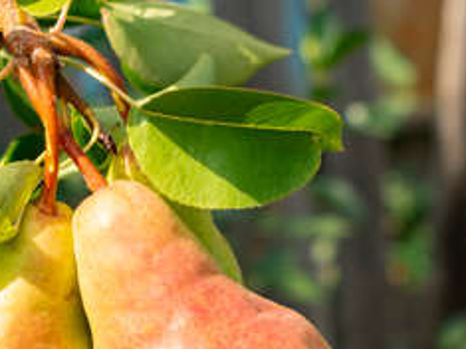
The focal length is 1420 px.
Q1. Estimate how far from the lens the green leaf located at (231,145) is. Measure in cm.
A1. About 38 cm

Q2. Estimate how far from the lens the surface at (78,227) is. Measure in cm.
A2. About 38 cm

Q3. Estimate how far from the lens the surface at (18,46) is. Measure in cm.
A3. About 39 cm

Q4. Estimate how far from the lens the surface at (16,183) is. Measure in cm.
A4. About 38 cm

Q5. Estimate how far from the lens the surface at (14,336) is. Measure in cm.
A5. About 37 cm

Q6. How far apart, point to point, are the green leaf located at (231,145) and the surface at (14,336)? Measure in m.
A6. About 0.08 m

